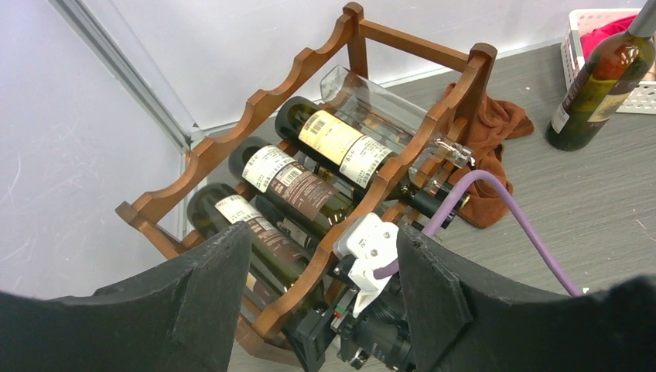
Tell me the distance between the camera and the spot at pixel column 152, row 194. Give it in millimeters.
Roughly 382 mm from the viewpoint.
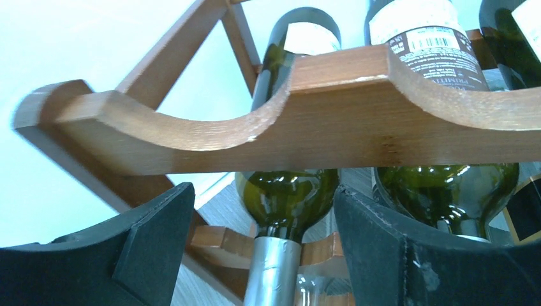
Tell me the distance between the camera and the spot at pixel column 430, row 16. Give it in millimeters.
Roughly 196 mm from the viewpoint.
